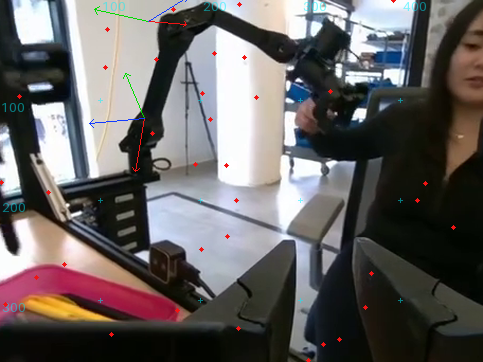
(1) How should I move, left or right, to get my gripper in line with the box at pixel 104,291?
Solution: left
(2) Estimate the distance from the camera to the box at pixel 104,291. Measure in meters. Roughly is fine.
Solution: 0.41 metres
